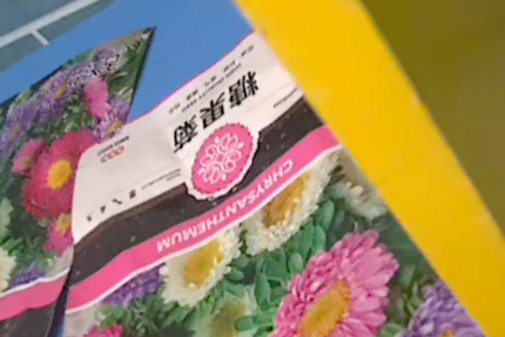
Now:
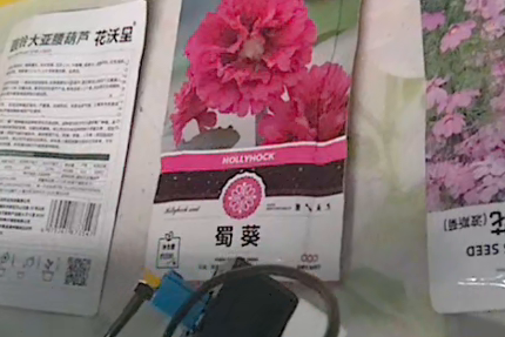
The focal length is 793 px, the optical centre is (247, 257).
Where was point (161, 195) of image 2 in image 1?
out of view
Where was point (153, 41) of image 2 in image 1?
out of view
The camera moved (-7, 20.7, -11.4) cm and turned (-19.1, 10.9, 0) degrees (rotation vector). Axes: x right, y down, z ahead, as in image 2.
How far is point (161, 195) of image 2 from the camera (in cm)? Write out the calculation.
Same point in image 1: out of view, so can't triangulate
Depth ≈ 43.4 cm
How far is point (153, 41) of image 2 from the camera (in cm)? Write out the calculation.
Same point in image 1: out of view, so can't triangulate
Depth ≈ 46.3 cm
